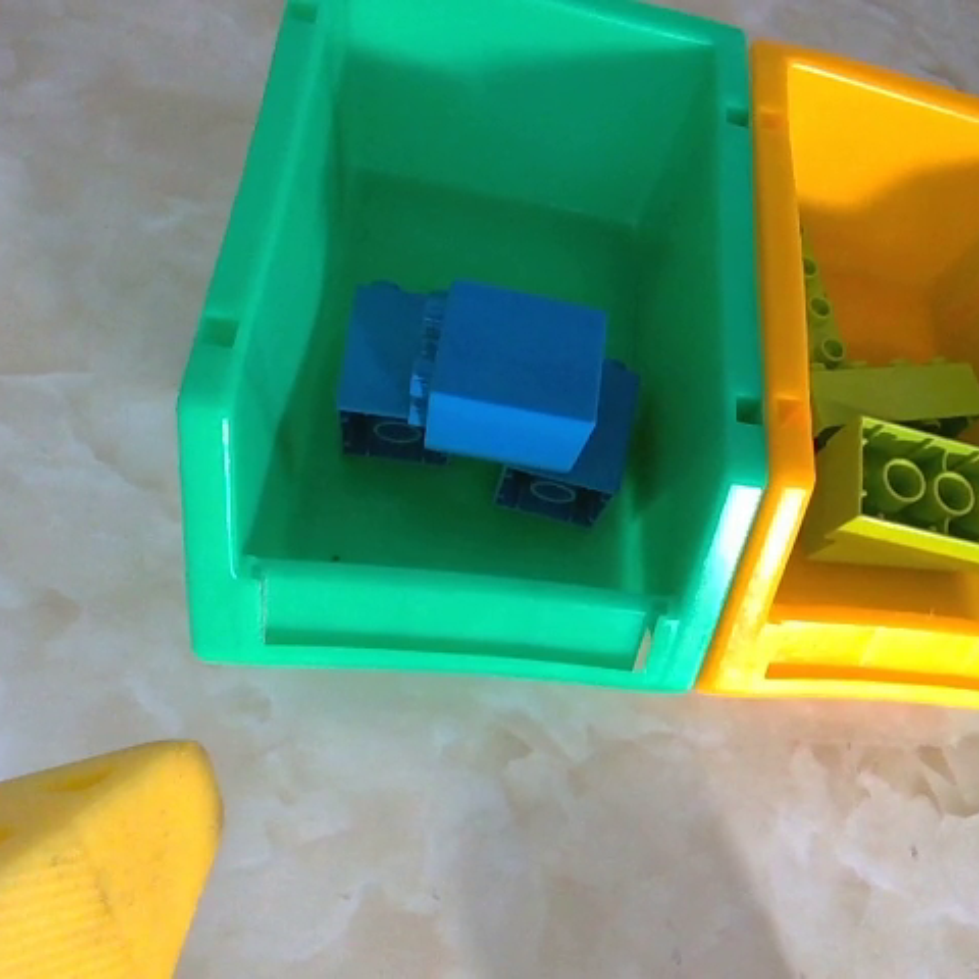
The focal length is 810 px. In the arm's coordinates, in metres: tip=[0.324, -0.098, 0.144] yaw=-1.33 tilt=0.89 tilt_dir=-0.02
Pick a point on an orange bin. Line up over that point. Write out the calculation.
Orange bin: at (776, 408)
Where the gripper would land: (464, 811)
Offset right in the image ≈ 0.054 m
Offset up in the image ≈ 0.085 m
Image right, in the arm's axes = (cos(yaw), sin(yaw)) = (cos(-1.33), sin(-1.33)) = (0.238, -0.971)
Image up, in the arm's axes = (-sin(yaw), cos(yaw)) = (0.971, 0.238)
Move = offset right × image right + offset up × image up = 0.054 × (0.238, -0.971) + 0.085 × (0.971, 0.238) = (0.095, -0.032) m
Target = tip + move = (0.324, -0.098) + (0.095, -0.032) = (0.419, -0.130) m
Distance to move = √(0.095² + (-0.032)²) = 0.100 m
Lined up to begin with (within 0.02 m)? 0.100 ≥ 0.02, so no
